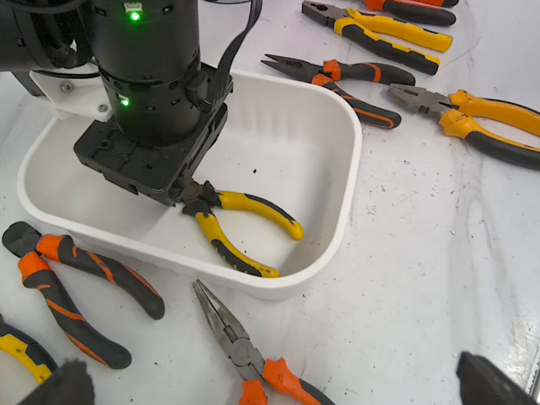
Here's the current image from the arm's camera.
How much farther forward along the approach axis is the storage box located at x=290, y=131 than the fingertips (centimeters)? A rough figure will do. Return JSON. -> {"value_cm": 26}
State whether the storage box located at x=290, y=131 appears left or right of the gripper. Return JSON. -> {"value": "right"}
